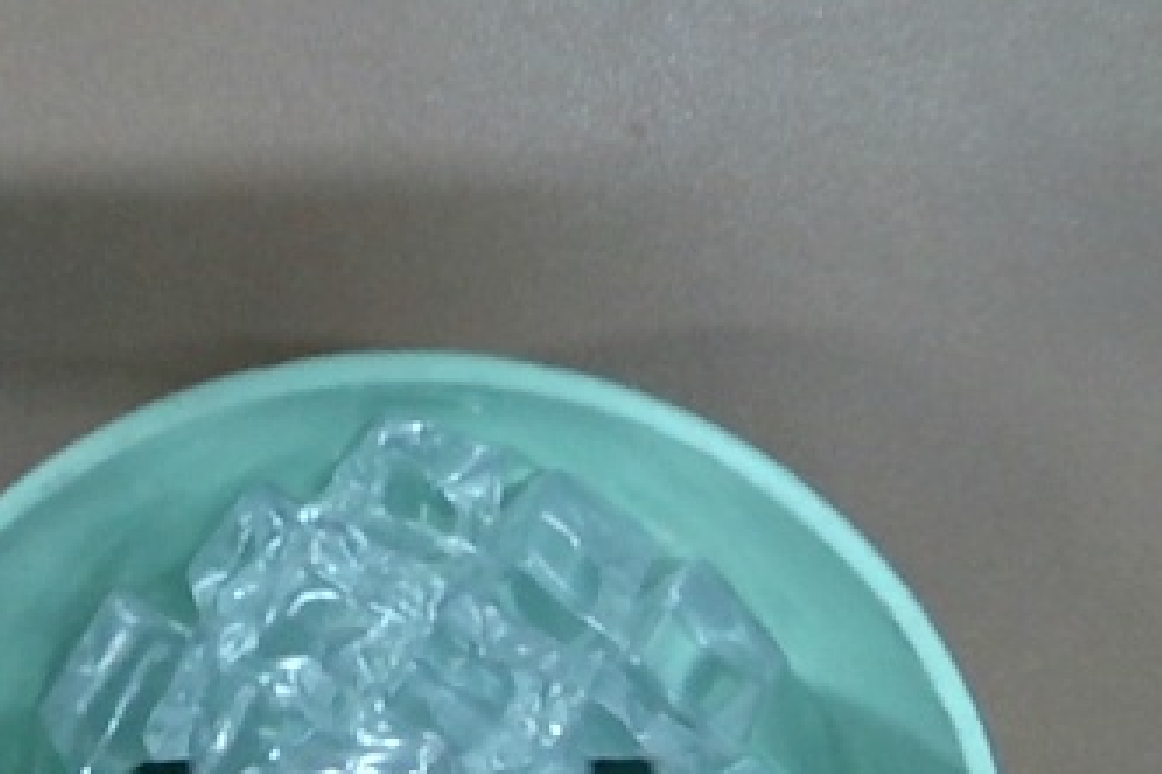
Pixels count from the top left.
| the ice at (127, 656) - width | 13 mm |
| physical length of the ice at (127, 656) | 25 mm |
